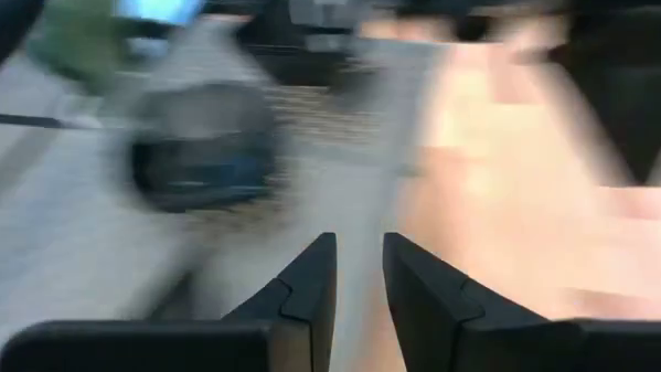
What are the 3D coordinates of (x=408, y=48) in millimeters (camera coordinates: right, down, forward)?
(112, -196, 509)

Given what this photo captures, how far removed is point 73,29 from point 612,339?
13.97 inches

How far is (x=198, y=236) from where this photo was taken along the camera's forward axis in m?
0.340

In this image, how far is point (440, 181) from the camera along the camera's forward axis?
1.164 ft

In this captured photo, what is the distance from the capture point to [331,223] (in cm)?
33.7

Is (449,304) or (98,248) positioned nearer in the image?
(449,304)

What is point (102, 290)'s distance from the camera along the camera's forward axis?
313 mm

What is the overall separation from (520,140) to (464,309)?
37.0cm

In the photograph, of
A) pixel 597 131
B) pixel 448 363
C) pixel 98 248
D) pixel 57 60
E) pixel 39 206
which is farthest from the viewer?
pixel 39 206

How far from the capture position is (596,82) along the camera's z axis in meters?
0.166

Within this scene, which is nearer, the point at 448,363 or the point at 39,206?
the point at 448,363

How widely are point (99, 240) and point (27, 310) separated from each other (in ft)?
0.259

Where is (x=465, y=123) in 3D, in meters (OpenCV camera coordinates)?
(0.152, -0.071, 0.403)

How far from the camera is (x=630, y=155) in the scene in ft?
0.543

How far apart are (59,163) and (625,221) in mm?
596

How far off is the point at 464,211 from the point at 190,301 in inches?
10.05

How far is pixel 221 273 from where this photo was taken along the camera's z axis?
314mm

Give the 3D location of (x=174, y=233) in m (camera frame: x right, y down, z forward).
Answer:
(-0.151, 0.046, 0.345)

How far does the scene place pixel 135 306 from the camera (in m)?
0.301

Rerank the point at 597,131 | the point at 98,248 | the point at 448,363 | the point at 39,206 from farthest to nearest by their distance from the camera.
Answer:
the point at 39,206
the point at 98,248
the point at 597,131
the point at 448,363

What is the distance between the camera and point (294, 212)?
34.8 cm

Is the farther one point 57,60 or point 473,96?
point 473,96

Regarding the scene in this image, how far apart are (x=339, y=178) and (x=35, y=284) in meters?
0.300
